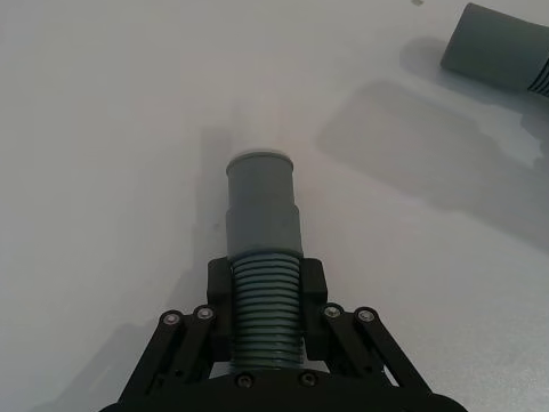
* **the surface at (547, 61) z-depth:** 198 mm
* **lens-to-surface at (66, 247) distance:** 167 mm
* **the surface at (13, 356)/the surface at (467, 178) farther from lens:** The surface at (467, 178)
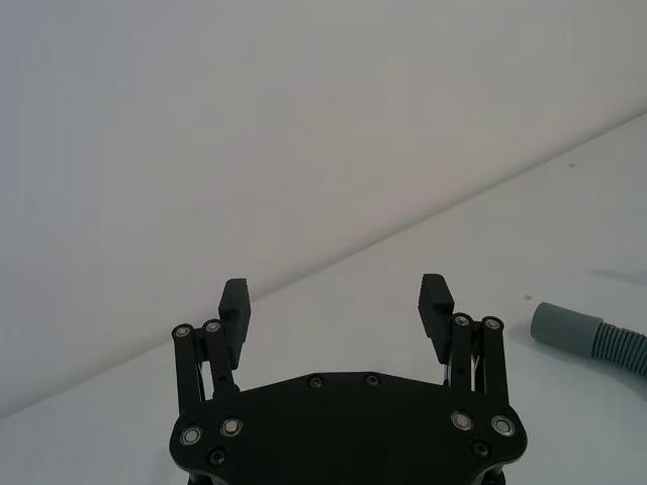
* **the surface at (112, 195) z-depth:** 316 mm
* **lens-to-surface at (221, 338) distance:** 141 mm
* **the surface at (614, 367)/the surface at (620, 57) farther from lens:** The surface at (620, 57)
